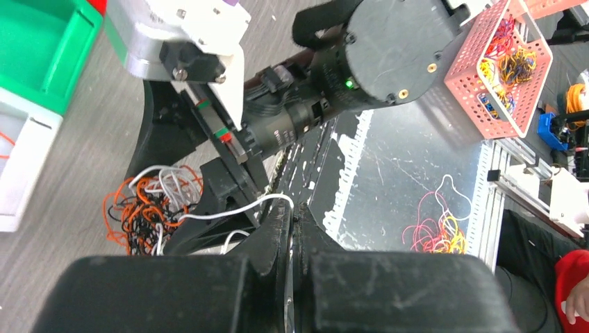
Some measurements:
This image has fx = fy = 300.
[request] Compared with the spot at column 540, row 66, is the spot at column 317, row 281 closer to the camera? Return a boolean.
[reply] True
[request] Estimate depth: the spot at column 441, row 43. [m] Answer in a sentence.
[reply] It's roughly 0.149 m from the lens.
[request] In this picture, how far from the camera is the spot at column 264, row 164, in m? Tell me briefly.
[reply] 0.443 m or so.
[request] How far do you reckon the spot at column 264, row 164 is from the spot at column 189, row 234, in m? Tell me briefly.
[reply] About 0.252 m.
